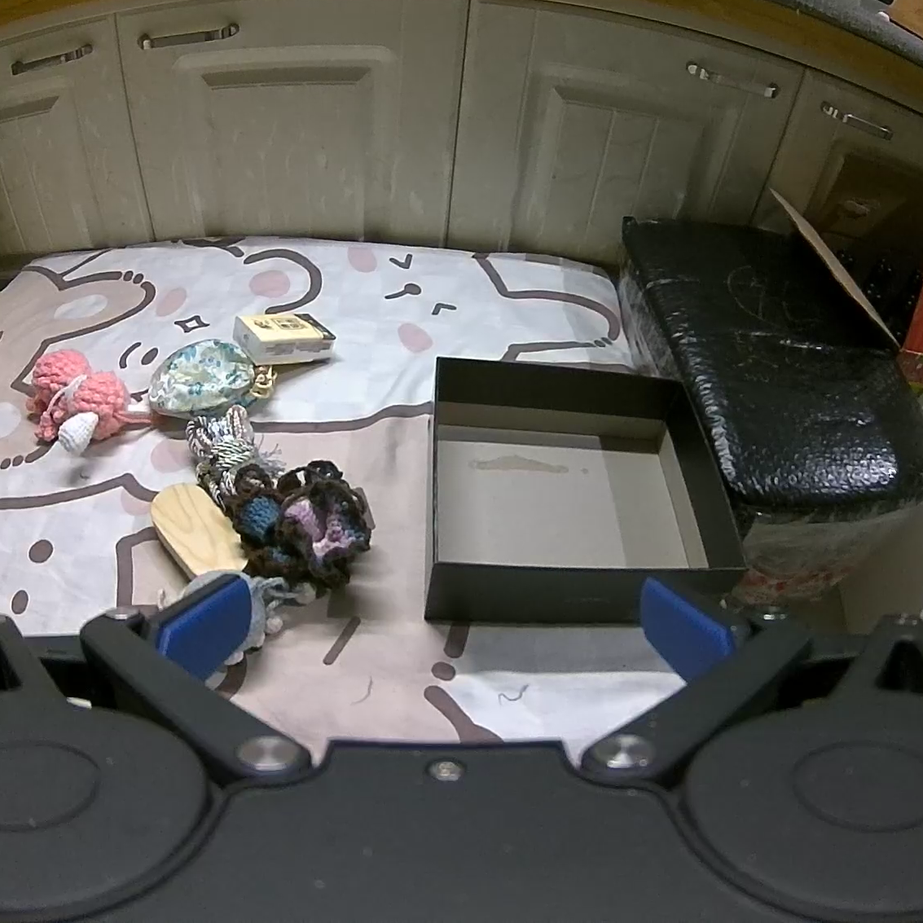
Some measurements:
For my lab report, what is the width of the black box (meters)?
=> ~0.208 metres
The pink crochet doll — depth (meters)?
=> ~0.404 metres
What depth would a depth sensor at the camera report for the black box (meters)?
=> ~0.450 metres
